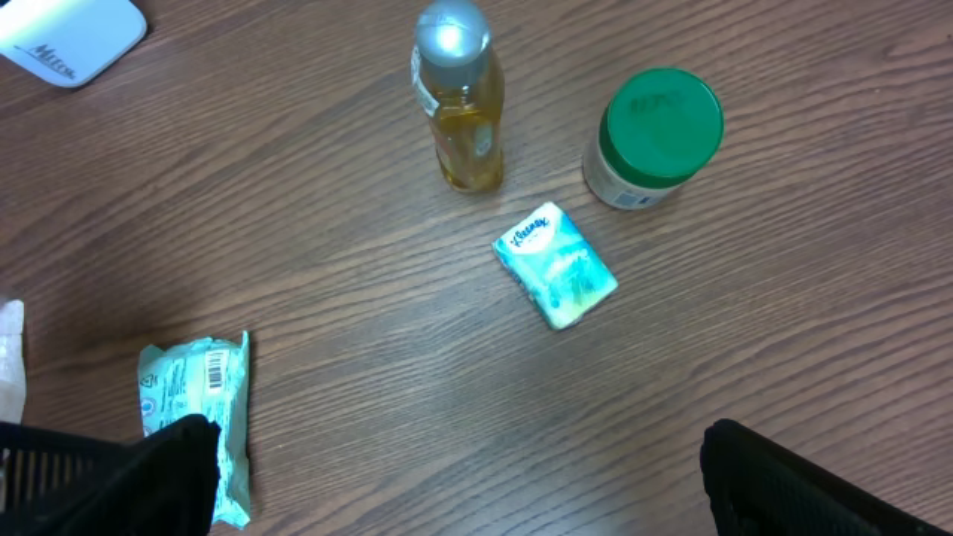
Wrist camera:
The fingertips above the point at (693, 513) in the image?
Yes.
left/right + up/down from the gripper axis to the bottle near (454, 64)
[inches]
It's 0.3 inches to the left and 2.5 inches up in the gripper's frame.
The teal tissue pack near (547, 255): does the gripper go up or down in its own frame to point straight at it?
You'd move down.
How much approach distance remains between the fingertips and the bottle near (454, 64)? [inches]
5.8 inches from the fingertips.
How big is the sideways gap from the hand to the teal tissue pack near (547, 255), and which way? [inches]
Just about 1.9 inches to the right.
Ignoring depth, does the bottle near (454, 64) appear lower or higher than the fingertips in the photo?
In the photo, the bottle near (454, 64) appears higher than the fingertips.
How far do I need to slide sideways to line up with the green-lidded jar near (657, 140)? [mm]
Roughly 102 millimeters to the right.
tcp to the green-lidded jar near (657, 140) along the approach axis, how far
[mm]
203 millimeters in the pointing direction.
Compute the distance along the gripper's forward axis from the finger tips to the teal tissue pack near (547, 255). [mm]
The teal tissue pack near (547, 255): 224 millimeters.
